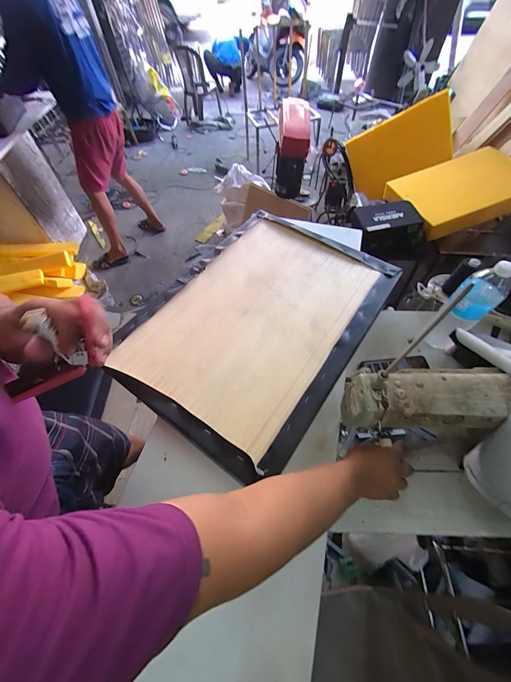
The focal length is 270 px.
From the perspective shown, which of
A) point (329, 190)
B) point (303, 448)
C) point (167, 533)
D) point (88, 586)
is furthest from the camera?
point (329, 190)

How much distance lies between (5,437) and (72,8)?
224.5 cm

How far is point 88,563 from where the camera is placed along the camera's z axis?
0.168 metres

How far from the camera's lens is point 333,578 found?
1.027 m

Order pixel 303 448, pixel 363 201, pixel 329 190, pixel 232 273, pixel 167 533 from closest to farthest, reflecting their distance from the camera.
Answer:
pixel 167 533 < pixel 303 448 < pixel 232 273 < pixel 363 201 < pixel 329 190

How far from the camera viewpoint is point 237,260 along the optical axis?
2.346 feet

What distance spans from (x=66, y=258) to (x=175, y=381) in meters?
1.958

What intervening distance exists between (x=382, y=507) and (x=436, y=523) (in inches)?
3.86

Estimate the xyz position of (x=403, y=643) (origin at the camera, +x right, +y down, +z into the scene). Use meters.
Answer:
(0.352, 0.718, 0.647)

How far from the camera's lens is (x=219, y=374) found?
1.778 feet

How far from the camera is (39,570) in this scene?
5.74 inches

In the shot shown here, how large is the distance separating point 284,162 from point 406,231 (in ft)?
2.266

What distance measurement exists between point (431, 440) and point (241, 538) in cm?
50.9

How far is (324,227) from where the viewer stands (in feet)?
3.153

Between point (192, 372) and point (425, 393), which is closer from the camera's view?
point (425, 393)

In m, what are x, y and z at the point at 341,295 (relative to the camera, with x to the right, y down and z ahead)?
(0.207, -0.109, 0.652)

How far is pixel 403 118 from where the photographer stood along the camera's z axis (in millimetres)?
1760

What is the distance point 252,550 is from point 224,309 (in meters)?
0.464

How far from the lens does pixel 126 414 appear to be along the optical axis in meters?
1.324

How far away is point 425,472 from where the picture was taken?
1.842ft

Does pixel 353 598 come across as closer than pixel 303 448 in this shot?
No

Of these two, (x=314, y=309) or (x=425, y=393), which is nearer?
(x=425, y=393)

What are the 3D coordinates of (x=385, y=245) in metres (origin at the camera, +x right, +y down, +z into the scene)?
(0.677, -0.498, 1.415)
